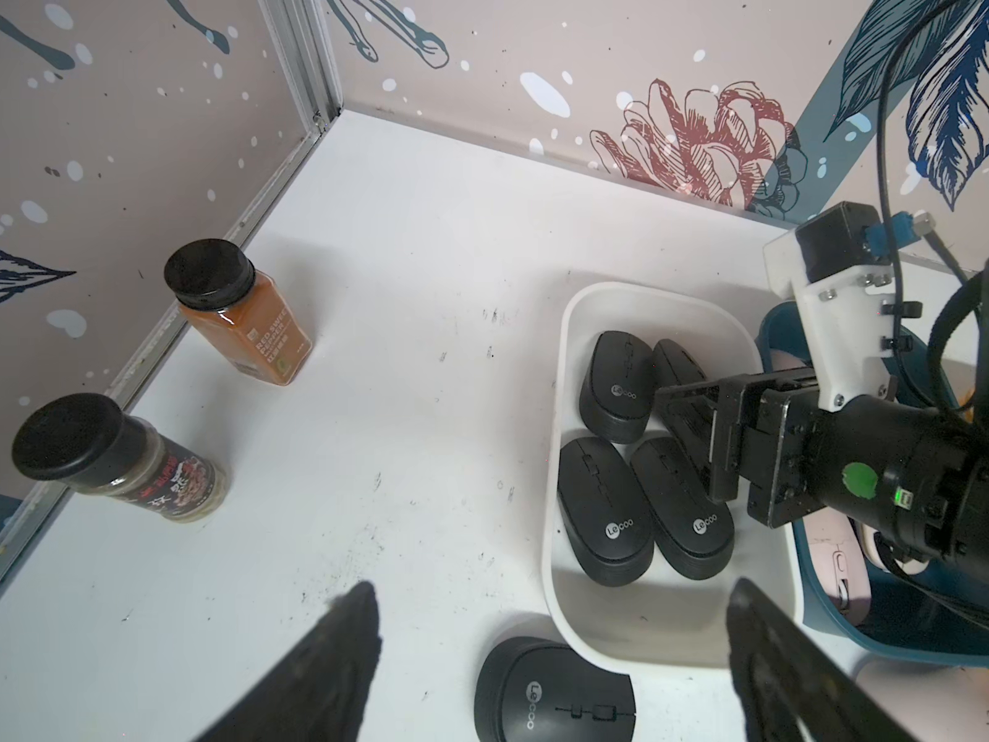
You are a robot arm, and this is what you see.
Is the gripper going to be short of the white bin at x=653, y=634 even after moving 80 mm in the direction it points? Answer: yes
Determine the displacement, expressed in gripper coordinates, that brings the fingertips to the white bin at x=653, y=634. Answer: 71 mm right, 197 mm down and 114 mm forward
